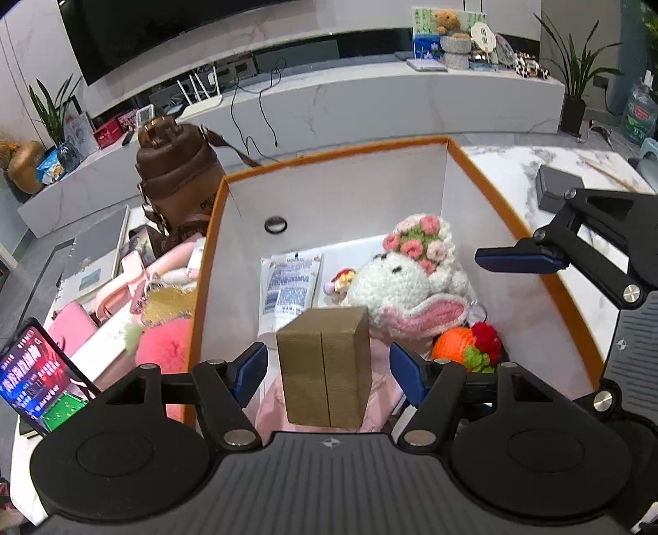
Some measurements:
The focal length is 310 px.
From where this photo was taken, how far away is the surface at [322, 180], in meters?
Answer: 0.269 meters
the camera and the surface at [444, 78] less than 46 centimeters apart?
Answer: No
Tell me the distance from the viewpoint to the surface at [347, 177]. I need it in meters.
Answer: 0.269 meters
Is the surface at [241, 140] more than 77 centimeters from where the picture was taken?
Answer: Yes
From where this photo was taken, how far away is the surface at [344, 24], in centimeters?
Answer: 103.7 centimeters
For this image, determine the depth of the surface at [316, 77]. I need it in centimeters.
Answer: 112.9 centimeters
